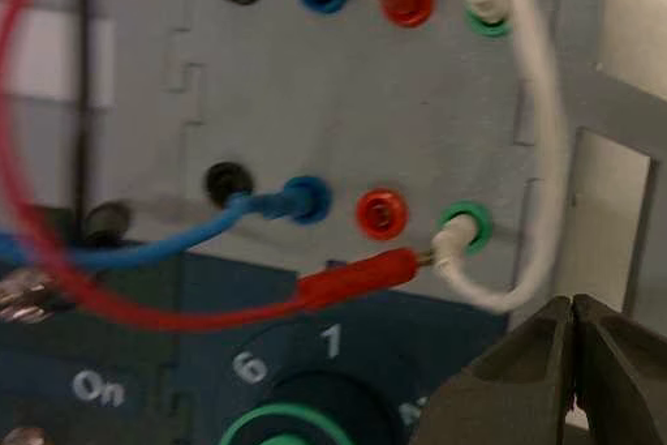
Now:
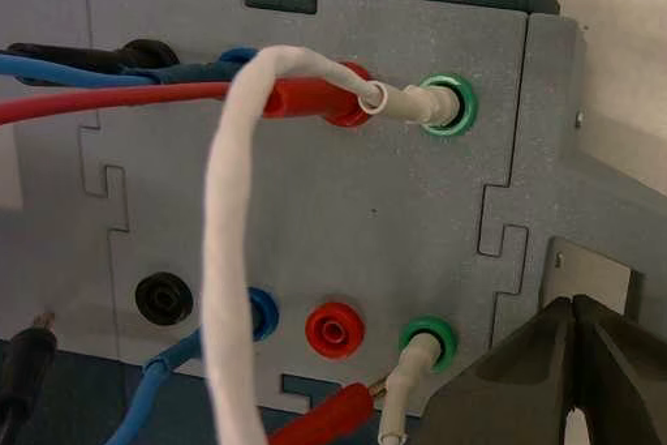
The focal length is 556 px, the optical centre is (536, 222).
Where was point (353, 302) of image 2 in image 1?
[400, 188]
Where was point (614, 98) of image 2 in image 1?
[629, 43]
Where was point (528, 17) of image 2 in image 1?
out of view
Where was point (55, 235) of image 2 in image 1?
[137, 129]
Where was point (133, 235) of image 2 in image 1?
[207, 128]
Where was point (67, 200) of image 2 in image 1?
[151, 96]
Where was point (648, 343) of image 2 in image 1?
on the gripper
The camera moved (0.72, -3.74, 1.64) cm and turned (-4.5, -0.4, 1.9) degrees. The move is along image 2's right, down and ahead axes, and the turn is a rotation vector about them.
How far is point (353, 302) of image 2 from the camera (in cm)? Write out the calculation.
Match in image 1: (400, 188)
Lens distortion: small
With the camera's turn undone = (400, 188) rotated by (4.5, 0.4, -1.9) degrees = (401, 148)
Disparity in y = 148 − 302 = -154 px
Pixels from centre = 148 − 222 = -74 px
Depth = (focal length × move down − pixels from centre × move ahead) / disparity = (556 × (-3.74) − (-74) × 1.64) / (-154) = (-2079.44 − (-121.36)) / (-154) = -1958.08 / (-154) = 12.7 cm
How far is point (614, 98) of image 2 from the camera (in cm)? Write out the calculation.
Match in image 1: (629, 43)
Lens distortion: small
With the camera's turn undone = (629, 43) rotated by (4.5, 0.4, -1.9) degrees = (629, -10)
Disparity in y = -10 − 98 = -108 px
Pixels from centre = -10 − 222 = -232 px
Depth = (focal length × move down − pixels from centre × move ahead) / disparity = (556 × (-3.74) − (-232) × 1.64) / (-108) = (-2079.44 − (-380.48)) / (-108) = -1698.96 / (-108) = 15.7 cm
